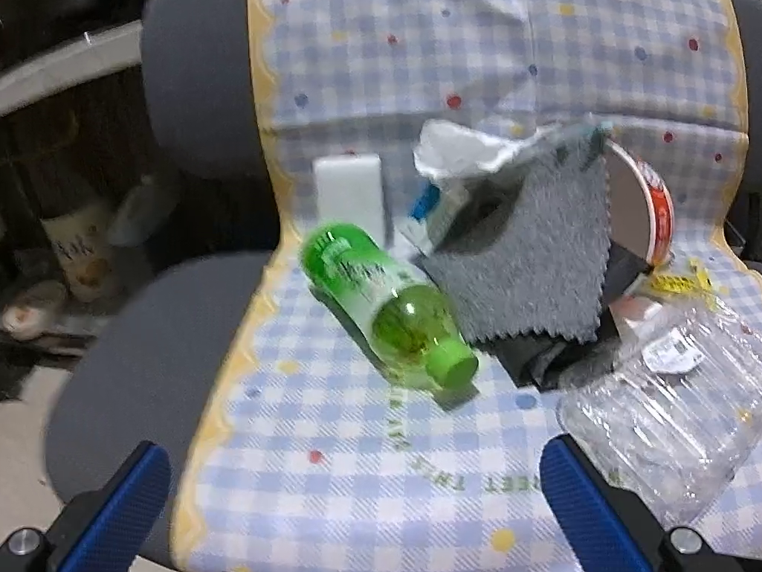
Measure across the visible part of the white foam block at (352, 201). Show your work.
True span ≈ 7.4 cm
Endpoints: (315, 204), (383, 199)
Apparent span = √((383 − 315)² + (204 − 199)²) = 68 px
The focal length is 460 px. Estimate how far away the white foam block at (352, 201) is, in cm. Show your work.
Distance from the camera = focal length × true span / apparent span = 460 × 7.4 / 68 = 50.1 cm
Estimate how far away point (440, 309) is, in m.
0.325
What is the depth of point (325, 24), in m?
0.415
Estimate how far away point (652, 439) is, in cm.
26.5
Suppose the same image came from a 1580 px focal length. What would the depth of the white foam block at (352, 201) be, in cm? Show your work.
Distance from the camera = focal length × true span / apparent span = 1580 × 7.4 / 68 = 171.9 cm
